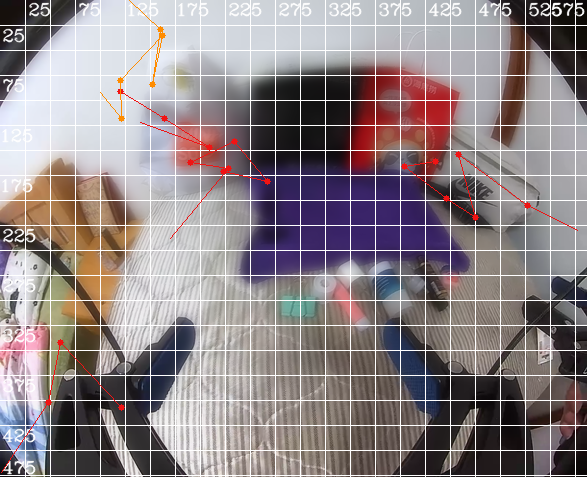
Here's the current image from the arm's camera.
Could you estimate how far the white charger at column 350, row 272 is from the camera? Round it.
0.29 m

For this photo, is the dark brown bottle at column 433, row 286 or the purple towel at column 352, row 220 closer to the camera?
the dark brown bottle

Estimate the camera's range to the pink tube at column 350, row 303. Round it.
0.28 m

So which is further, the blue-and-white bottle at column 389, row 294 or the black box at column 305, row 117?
the black box

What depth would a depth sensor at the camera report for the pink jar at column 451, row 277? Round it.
0.29 m

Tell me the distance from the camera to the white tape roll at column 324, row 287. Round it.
0.28 m

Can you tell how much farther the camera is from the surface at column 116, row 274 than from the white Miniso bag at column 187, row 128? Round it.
0.18 m

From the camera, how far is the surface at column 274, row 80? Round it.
0.32 m

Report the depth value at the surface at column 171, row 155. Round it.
0.35 m

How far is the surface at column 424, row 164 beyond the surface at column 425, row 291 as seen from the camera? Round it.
0.15 m

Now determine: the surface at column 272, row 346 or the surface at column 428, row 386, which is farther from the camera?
the surface at column 272, row 346

